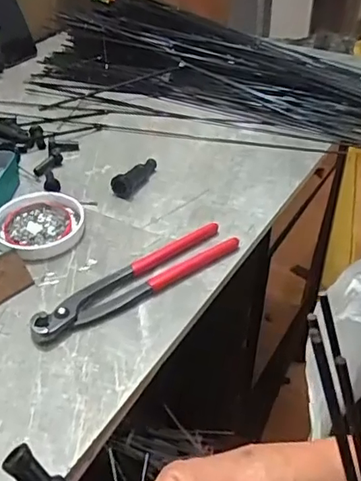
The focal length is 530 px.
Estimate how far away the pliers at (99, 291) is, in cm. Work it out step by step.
Opposite edges: (34, 340), (233, 237)
True size across the view ≈ 19.1 cm
Size in the image = √((233 − 34)² + (340 − 237)²) = 224 px
Depth = focal length × true size / size in the image = 530 × 19.1 / 224 = 45.2 cm
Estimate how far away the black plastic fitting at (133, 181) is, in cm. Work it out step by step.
Opposite edges: (111, 189), (156, 165)
True size across the view ≈ 5.6 cm
Size in the image = √((156 − 111)² + (189 − 165)²) = 51 px
Depth = focal length × true size / size in the image = 530 × 5.6 / 51 = 58.2 cm
